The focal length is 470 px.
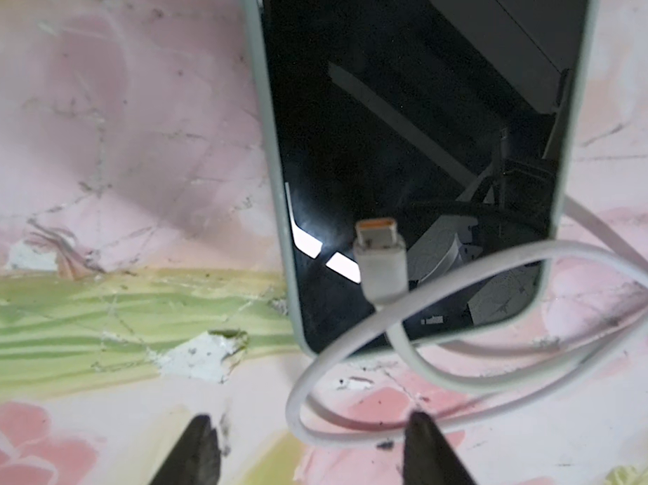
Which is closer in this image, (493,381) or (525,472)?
(493,381)

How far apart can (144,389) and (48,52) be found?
0.312ft

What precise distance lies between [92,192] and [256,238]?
0.134 ft

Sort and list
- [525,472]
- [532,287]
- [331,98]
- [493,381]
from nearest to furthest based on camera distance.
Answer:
[331,98] → [532,287] → [493,381] → [525,472]

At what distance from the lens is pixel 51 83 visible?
0.09 m

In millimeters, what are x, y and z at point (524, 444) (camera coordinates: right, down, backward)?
(80, 74, -206)

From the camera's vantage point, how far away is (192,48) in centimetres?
9.4

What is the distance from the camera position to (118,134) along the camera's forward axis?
0.334 feet

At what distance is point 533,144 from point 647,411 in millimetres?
156

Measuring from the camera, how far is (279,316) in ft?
0.46

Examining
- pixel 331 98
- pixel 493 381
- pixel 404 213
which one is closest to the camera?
pixel 331 98

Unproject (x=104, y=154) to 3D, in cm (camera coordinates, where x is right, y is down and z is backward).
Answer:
(-5.0, -1.9, -10.4)

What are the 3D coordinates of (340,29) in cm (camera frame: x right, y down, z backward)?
(0.3, -3.9, -8.7)

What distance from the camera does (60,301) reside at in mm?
124

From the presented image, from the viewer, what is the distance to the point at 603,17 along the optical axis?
11.1cm

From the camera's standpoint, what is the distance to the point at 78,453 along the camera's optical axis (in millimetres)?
156

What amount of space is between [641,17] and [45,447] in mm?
201

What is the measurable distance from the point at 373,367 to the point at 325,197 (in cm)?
7.4

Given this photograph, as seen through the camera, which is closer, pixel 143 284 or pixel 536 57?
pixel 536 57

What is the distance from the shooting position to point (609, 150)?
133mm

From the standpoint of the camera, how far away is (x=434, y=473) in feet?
0.27

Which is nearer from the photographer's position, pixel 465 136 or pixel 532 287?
pixel 465 136

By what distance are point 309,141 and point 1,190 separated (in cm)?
7.0
